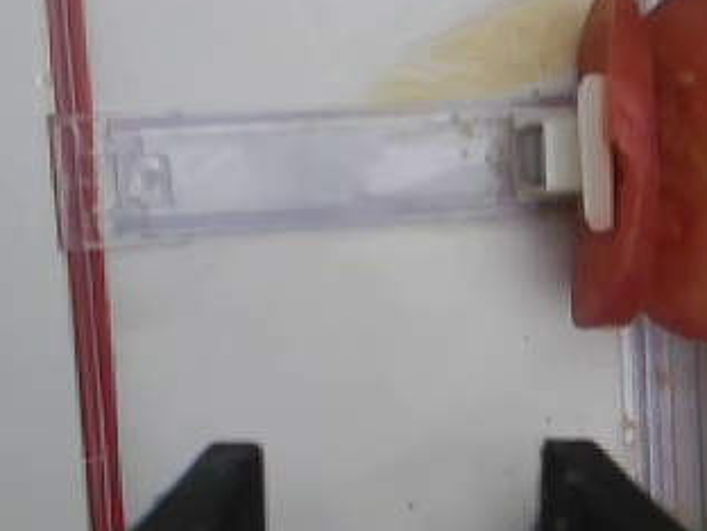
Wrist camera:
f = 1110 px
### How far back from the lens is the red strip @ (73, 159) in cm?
33.0

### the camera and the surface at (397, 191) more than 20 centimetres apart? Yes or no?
Yes

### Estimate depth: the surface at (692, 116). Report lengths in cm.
28.2

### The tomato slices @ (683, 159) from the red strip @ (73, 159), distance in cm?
17.3

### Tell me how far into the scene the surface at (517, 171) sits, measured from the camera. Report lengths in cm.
32.4

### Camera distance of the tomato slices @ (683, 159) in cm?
28.5

